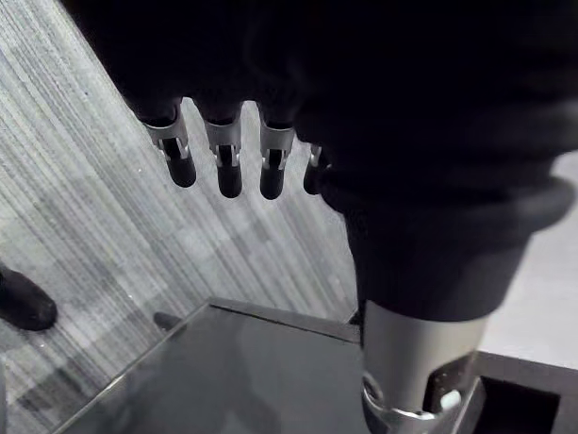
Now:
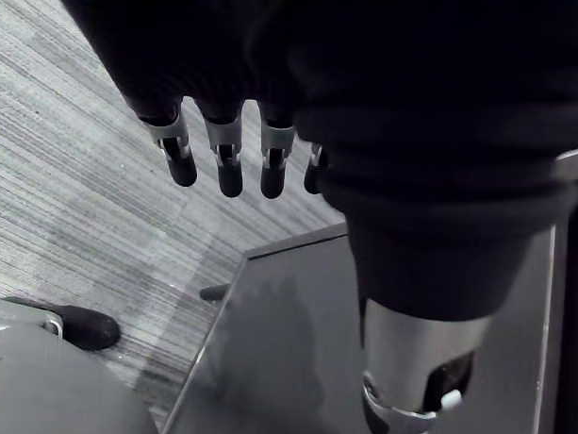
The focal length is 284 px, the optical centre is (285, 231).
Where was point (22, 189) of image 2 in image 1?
[35, 149]
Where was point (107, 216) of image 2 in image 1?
[102, 205]
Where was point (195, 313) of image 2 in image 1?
[140, 332]
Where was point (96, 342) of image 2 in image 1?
[26, 321]
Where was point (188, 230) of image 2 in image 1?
[171, 248]
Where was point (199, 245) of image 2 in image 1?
[176, 269]
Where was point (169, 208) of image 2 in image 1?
[164, 224]
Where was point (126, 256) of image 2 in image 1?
[100, 249]
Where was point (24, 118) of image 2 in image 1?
[71, 92]
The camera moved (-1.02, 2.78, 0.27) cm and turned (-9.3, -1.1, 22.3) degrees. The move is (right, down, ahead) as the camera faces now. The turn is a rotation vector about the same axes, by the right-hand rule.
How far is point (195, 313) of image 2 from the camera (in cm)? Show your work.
Match in image 1: (140, 332)
Lens distortion: small
Corrected for the turn = (140, 332) rotated by (9.3, 1.1, -22.3) degrees = (192, 326)
Shift in y = 326 - 313 = 13 px
Pixels from centre = 326 - 231 = 95 px
Depth = (focal length * move down - pixels from centre * move ahead) / shift = (284 * 2.78 - 95 * 0.27) / 13 = (789.52 - 25.65) / 13 = 763.87 / 13 = 58.8 cm
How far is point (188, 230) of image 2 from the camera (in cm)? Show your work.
Match in image 1: (171, 248)
Lens distortion: small
Corrected for the turn = (171, 248) rotated by (9.3, 1.1, -22.3) degrees = (184, 243)
Shift in y = 243 - 230 = 13 px
Pixels from centre = 243 - 231 = 12 px
Depth = (focal length * move down - pixels from centre * move ahead) / shift = (284 * 2.78 - 12 * 0.27) / 13 = (789.52 - 3.24) / 13 = 786.28 / 13 = 60.5 cm
